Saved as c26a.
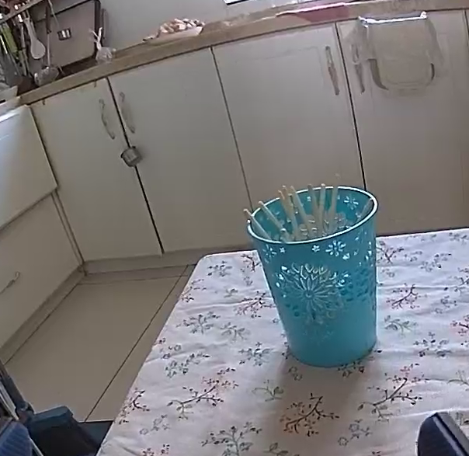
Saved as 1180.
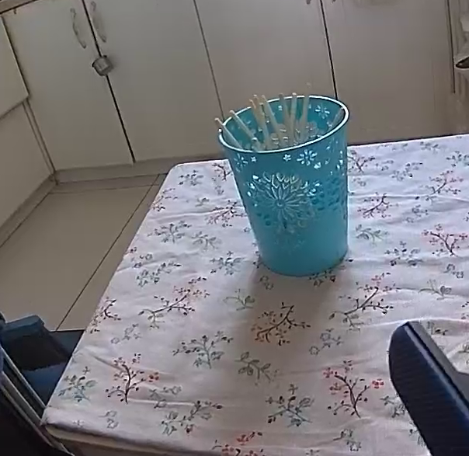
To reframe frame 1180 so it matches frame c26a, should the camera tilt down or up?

up

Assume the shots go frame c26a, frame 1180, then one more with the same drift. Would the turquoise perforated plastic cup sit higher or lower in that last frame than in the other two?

higher

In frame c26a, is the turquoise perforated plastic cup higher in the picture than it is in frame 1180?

no

